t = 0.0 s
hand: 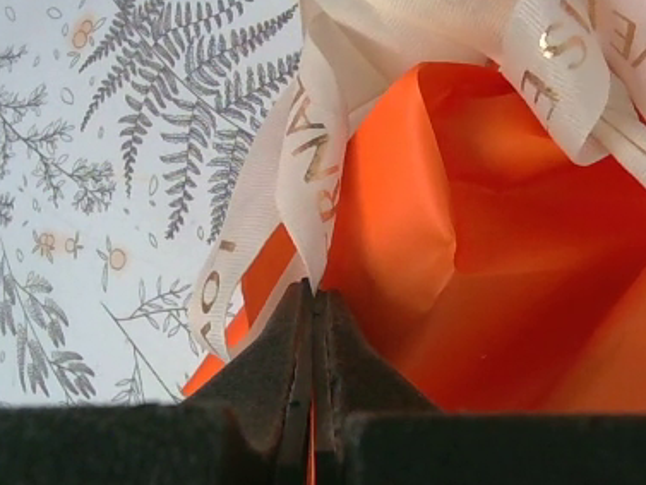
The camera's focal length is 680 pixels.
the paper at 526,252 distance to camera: 13.6 cm
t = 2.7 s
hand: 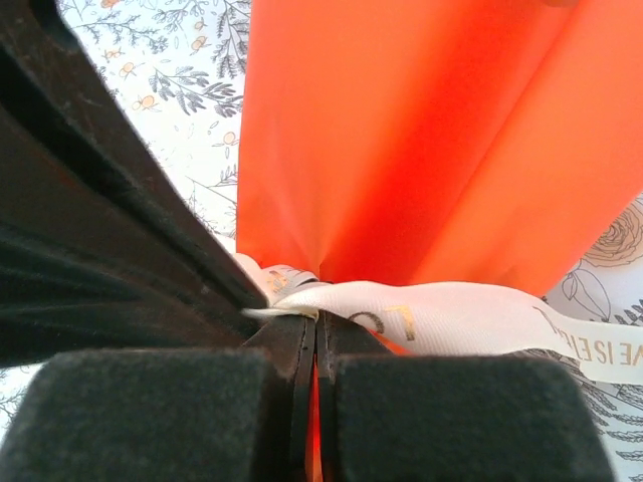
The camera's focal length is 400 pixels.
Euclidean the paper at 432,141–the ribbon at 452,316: 8.5 cm
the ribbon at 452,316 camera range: 9.7 cm
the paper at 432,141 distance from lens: 15.8 cm
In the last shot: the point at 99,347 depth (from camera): 9.1 cm
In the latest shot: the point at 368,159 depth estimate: 15.6 cm
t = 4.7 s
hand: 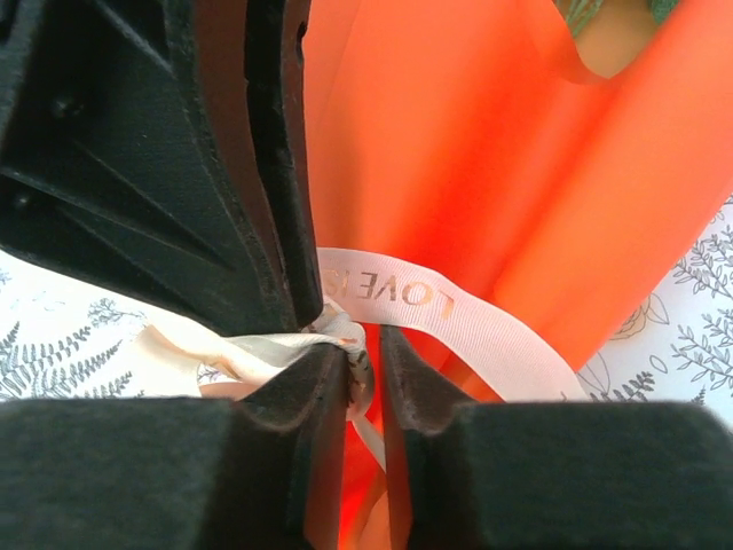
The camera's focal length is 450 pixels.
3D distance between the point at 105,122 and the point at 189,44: 2.8 cm
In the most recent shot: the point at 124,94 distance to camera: 7.7 cm
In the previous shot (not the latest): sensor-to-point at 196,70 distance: 30.8 cm
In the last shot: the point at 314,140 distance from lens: 19.6 cm
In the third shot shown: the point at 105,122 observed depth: 8.1 cm
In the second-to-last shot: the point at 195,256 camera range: 8.4 cm
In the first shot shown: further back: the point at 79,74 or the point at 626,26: The point at 79,74
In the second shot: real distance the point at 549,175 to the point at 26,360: 16.3 cm
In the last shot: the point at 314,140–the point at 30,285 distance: 20.1 cm
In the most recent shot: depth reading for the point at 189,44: 6.4 cm
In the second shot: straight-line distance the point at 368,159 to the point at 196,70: 21.7 cm
